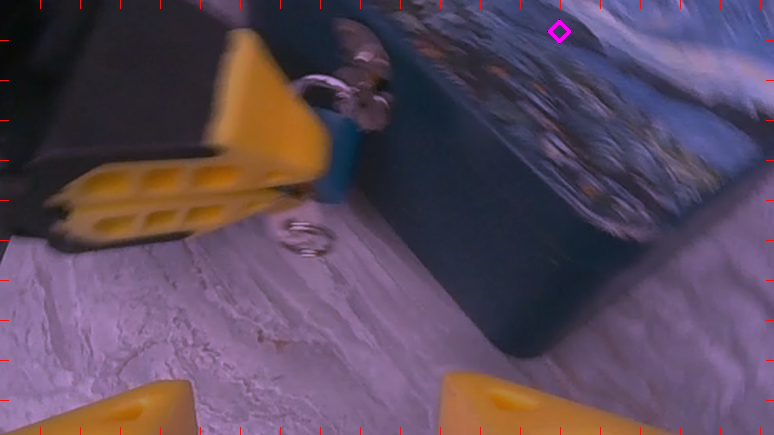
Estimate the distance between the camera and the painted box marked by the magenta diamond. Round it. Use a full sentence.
The camera sees the painted box marked by the magenta diamond at a depth of 0.17 metres.
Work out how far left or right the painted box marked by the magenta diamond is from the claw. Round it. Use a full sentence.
The lateral shift required before the jaws line up with the painted box marked by the magenta diamond is 0.07 metres right.
